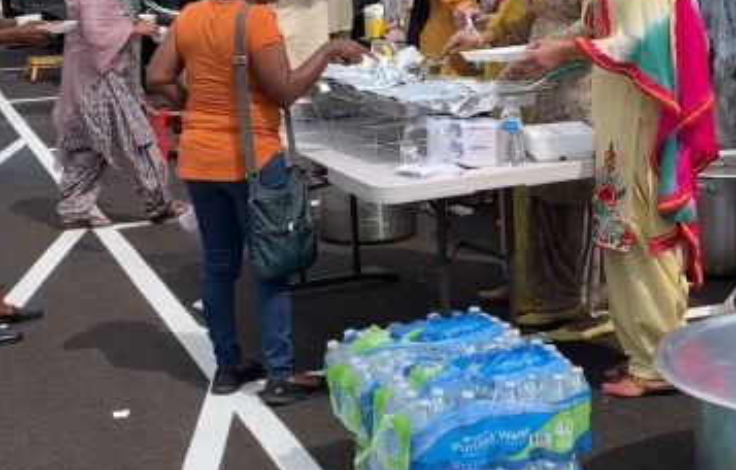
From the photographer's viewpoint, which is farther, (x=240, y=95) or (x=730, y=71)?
(x=730, y=71)

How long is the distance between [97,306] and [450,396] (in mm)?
3036

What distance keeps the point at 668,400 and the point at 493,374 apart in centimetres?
131

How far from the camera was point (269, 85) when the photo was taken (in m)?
4.37

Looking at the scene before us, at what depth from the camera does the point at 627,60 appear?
171 inches

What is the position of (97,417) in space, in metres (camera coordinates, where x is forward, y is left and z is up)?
(4.83, 0.97, -0.65)

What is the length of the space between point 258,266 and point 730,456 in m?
1.75

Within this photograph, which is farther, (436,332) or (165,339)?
(165,339)

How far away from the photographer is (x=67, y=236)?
24.6 ft

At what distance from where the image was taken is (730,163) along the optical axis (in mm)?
6140

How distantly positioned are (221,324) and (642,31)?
1820 mm

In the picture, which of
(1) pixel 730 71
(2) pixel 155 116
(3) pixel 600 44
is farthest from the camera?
(2) pixel 155 116

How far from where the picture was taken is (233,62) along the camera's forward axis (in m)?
4.37

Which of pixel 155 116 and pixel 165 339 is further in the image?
pixel 155 116

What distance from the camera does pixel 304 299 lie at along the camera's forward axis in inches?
240

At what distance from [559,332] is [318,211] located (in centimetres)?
207

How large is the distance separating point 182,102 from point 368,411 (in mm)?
1429

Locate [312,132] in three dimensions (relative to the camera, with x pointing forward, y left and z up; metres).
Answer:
(5.41, 0.23, 0.42)

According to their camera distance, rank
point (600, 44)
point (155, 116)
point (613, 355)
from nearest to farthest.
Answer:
1. point (600, 44)
2. point (613, 355)
3. point (155, 116)

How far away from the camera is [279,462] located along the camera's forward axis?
4.34 meters

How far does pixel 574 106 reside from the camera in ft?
16.1

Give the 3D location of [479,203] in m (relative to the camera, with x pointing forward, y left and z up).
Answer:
(6.87, -0.58, 0.17)

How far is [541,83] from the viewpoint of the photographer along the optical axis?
16.4ft
